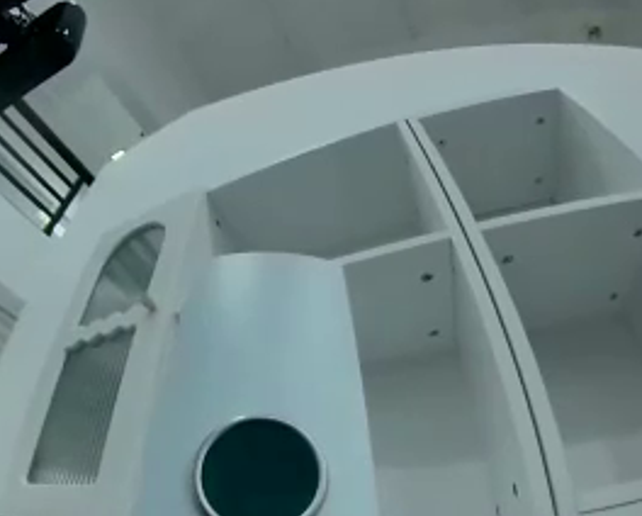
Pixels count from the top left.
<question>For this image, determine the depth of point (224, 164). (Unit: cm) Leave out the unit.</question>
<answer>143.7</answer>
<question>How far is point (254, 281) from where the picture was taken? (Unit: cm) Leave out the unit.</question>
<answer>13.3</answer>
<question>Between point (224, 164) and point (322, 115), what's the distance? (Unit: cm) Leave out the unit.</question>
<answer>41.3</answer>
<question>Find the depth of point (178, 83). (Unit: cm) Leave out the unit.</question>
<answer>359.5</answer>
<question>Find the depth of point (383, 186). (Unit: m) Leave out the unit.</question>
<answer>0.737</answer>
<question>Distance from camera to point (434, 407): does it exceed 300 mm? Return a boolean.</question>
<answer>True</answer>
